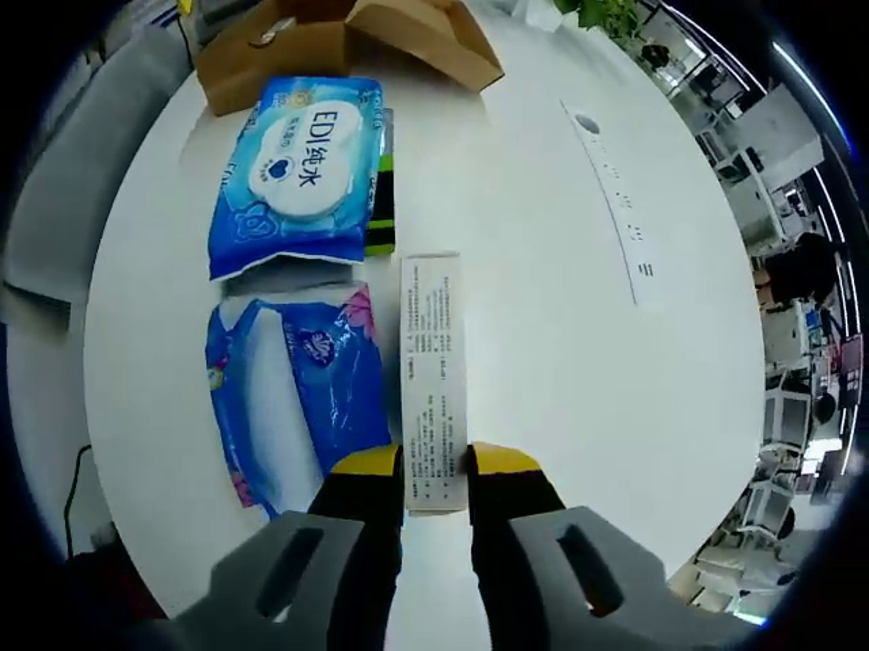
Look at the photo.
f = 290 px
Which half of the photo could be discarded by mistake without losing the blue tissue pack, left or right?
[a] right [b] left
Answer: a
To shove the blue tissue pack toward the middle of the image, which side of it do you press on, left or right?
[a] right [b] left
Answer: b
